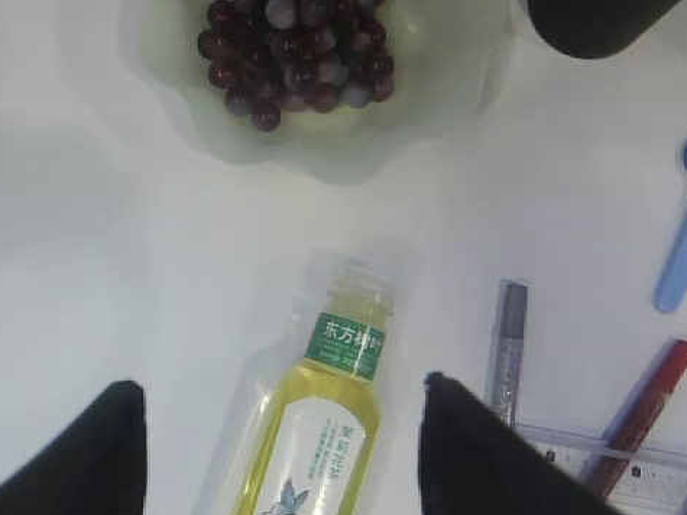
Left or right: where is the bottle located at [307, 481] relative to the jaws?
right
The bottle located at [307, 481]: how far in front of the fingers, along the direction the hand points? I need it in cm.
19.5
